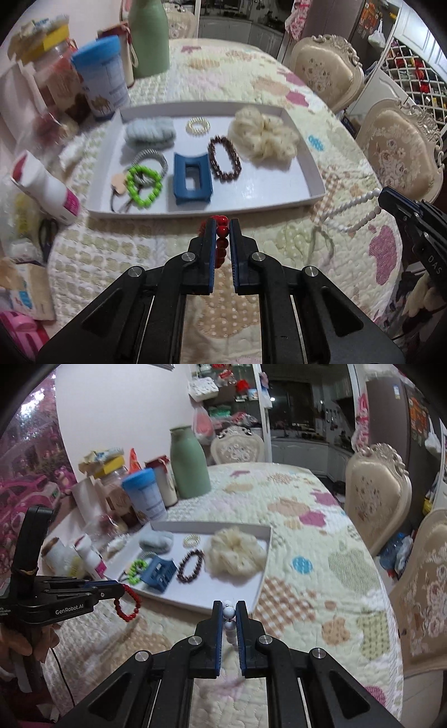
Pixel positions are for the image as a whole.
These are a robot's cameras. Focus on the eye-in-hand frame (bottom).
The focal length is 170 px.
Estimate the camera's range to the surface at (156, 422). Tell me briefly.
Approximately 0.707 m.
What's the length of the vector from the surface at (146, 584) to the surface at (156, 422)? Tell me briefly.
About 0.986 m.
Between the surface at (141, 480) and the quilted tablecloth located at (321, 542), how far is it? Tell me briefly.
Around 0.484 m.
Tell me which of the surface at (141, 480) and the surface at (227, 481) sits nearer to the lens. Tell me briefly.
The surface at (141, 480) is closer to the camera.
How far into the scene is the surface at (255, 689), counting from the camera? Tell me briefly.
About 0.171 m.
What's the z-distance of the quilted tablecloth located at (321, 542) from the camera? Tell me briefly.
Close to 0.338 m.
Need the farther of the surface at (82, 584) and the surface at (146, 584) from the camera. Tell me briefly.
The surface at (146, 584) lies farther out.
